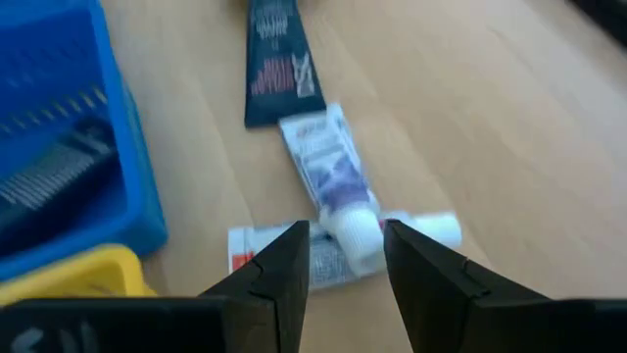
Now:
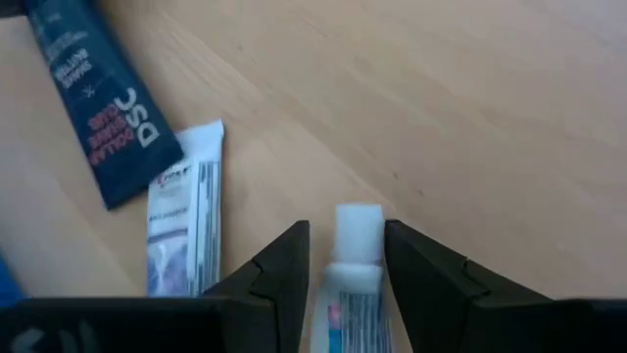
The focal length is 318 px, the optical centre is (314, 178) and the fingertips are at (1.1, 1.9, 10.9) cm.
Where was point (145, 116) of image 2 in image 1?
[309, 78]
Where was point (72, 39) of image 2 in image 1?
[279, 12]
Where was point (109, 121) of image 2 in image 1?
[279, 68]
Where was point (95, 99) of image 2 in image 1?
[276, 53]
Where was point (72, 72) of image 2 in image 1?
[271, 31]
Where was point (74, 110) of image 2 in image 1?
[254, 51]
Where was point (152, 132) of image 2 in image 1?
[309, 90]
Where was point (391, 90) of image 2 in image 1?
[471, 132]
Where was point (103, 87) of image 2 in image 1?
[286, 49]
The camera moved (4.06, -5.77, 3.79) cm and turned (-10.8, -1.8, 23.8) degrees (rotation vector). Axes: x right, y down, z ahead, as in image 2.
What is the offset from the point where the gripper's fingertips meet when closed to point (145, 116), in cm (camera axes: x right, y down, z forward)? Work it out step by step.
Same point in image 1: (309, 78)
Lens distortion: small
Corrected for the turn = (309, 78) rotated by (10.8, 1.8, -23.8) degrees = (263, 19)
Disparity in x = 263 - 145 = 118 px
Pixels from centre = 263 - 314 = -51 px
Depth = (focal length × move right - pixels from centre × move ahead) / disparity = (318 × 4.06 - (-51) × 3.79) / 118 = (1291.08 - (-193.29)) / 118 = 1484.37 / 118 = 12.6 cm
Right of the camera = (x - centre x) × depth / focal length = (145 - 314) × 12.6 / 318 = -6.7 cm
Down from the camera = (y - centre y) × depth / focal length = (116 - 178) × 12.6 / 318 = -2.5 cm
From the fingertips = (right, down, depth) - fingertips = (-6.7, -2.5, 12.6) - (1.1, 1.9, 10.9) = (-7.8, -4.4, 1.7) cm
Between the fingers? no
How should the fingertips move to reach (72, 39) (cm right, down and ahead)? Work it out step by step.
Same point in image 1: (279, 12)
Lens distortion: small
Corrected for the turn = (279, 12) rotated by (10.8, 1.8, -23.8) degrees = (201, -39)
Disparity in x = 201 - 72 = 129 px
Pixels from centre = 201 - 314 = -113 px
Depth = (focal length × move right - pixels from centre × move ahead) / disparity = (318 × 4.06 - (-113) × 3.79) / 129 = (1291.08 - (-428.27)) / 129 = 1719.35 / 129 = 13.3 cm
Right of the camera ≈ -10.3 cm
Down from the camera ≈ -5.9 cm
From the fingertips = (right, down, depth) - fingertips = (-10.3, -5.9, 13.3) - (1.1, 1.9, 10.9) = (-11.4, -7.8, 2.4) cm
Between the fingers? no
